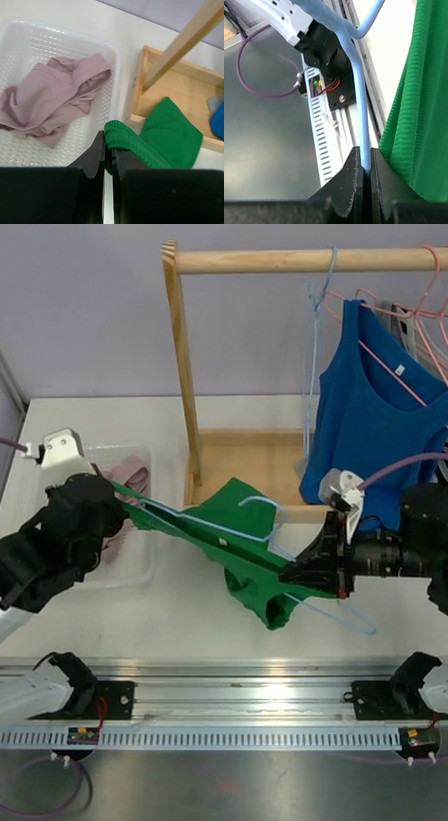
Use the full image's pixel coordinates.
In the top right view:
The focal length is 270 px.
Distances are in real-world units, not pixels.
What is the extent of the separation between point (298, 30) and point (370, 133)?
0.23 meters

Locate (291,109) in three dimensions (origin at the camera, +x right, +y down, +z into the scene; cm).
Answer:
(-10.0, -0.5, 63.8)

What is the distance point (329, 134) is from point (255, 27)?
18.18 inches

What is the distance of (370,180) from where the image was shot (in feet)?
0.32

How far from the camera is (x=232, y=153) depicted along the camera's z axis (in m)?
0.66

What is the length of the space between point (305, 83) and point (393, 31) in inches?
9.39

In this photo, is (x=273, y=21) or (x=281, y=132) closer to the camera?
(x=273, y=21)

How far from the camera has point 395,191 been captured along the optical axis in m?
0.08

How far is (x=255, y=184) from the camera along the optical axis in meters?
0.59

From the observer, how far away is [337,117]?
57.1 centimetres

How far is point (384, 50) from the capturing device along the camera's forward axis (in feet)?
1.97

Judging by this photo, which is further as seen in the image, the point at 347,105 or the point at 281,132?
the point at 281,132

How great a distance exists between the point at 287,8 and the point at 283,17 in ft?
0.05

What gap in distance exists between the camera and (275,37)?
780mm

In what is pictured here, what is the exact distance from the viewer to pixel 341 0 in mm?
749

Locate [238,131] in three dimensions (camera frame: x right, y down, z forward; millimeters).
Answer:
(-232, 48, 679)

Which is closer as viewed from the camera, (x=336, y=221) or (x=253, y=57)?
(x=336, y=221)
